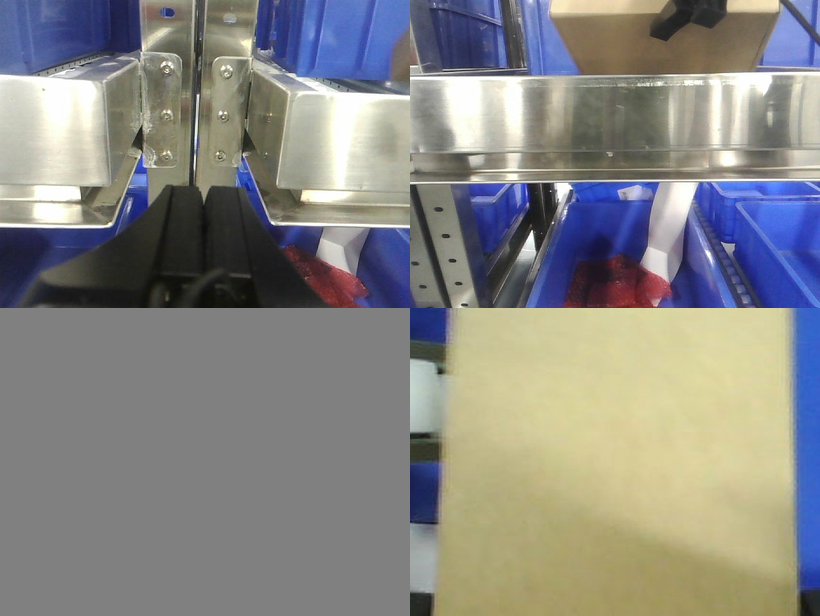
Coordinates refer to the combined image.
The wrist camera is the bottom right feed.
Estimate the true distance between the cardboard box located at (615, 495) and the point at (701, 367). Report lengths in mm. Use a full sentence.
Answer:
A string stretched from the cardboard box located at (615, 495) to the point at (701, 367) would measure 21 mm.
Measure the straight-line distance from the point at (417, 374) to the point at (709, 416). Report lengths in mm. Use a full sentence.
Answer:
A straight line from the point at (417, 374) to the point at (709, 416) would be 193 mm long.
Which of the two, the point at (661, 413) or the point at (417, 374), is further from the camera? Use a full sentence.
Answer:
Comparing the point at (661, 413) with the point at (417, 374), the object at greater depth is the point at (417, 374).
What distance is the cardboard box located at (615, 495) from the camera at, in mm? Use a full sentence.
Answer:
The z-distance from the camera to the cardboard box located at (615, 495) is 95 mm.
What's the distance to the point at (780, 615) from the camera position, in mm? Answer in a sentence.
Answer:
The camera's distance to the point at (780, 615) comes out to 93 mm.
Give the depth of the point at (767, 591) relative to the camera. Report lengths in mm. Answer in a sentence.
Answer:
The camera's distance to the point at (767, 591) comes out to 93 mm.
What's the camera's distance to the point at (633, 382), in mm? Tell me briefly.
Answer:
The camera depth at the point at (633, 382) is 97 mm.
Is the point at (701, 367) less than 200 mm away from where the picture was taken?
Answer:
Yes.
